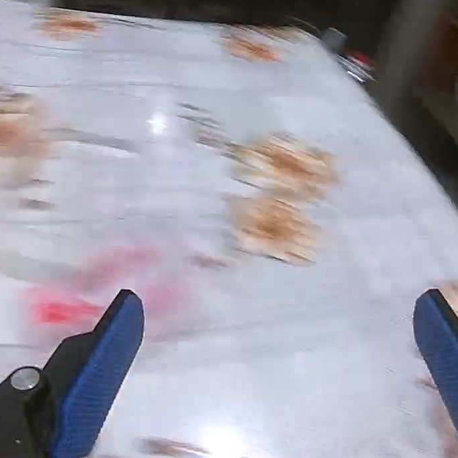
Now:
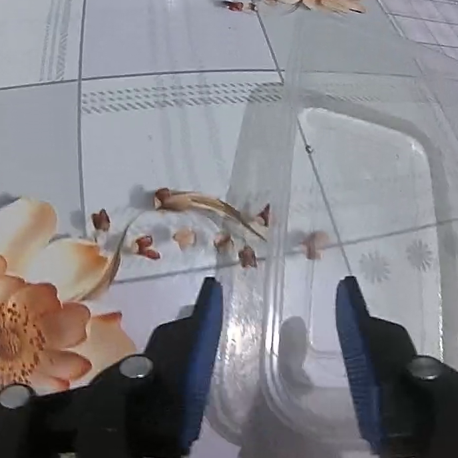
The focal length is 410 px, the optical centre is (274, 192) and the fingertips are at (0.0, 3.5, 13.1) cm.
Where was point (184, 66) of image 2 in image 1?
[168, 327]
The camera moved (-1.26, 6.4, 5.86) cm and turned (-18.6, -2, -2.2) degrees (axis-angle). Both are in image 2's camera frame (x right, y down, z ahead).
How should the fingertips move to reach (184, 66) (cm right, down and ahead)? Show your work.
Match in image 1: (168, 327)
Lens distortion: too large to triangulate
Estimated depth ≈ 18.9 cm
Right of the camera ≈ -4.4 cm
Down from the camera ≈ -6.1 cm
Offset = (right, down, depth) − fingertips = (-4.4, -6.1, 18.9) − (0.0, 3.5, 13.1) = (-4.4, -9.6, 5.8) cm
Between the fingers? no
